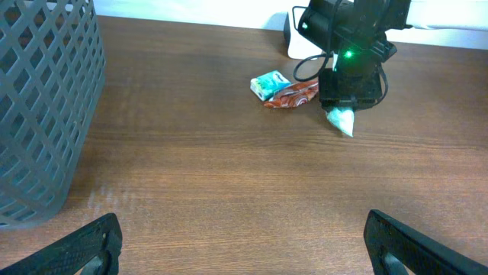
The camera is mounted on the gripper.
State the lateral offset of the basket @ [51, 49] with respect to the gripper tips. Round it.
Relative to the jaws, the side-to-side position of the basket is 22 cm to the left.

Which direction, up or down in its own view, must the hand go to point right at the basket?
For the jaws to point directly at the basket, the camera frame direction is up.

How deep is the basket relative to the fingertips, in the gripper's pointing direction? Round it.
Counting only the direction the gripper points, the basket is ahead of the jaw tips by 22 cm.

